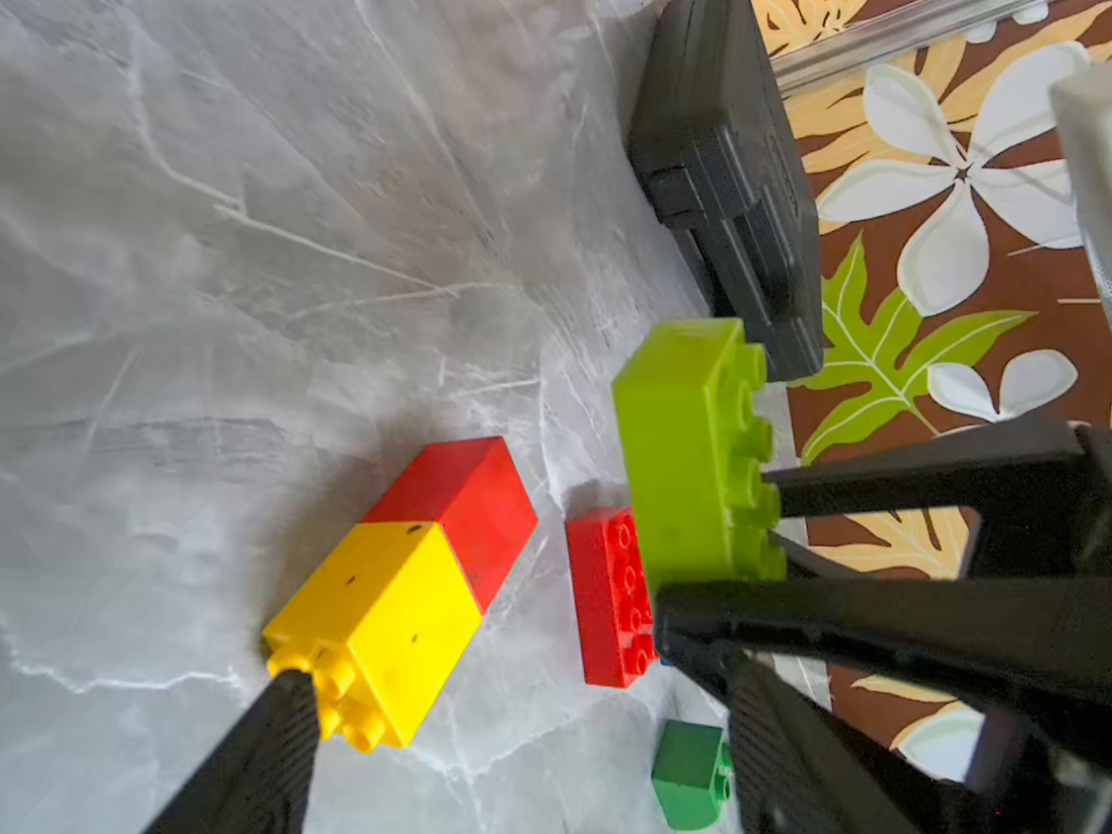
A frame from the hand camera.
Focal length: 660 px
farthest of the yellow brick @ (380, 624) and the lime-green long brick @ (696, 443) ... the yellow brick
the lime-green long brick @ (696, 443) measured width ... 3.1cm
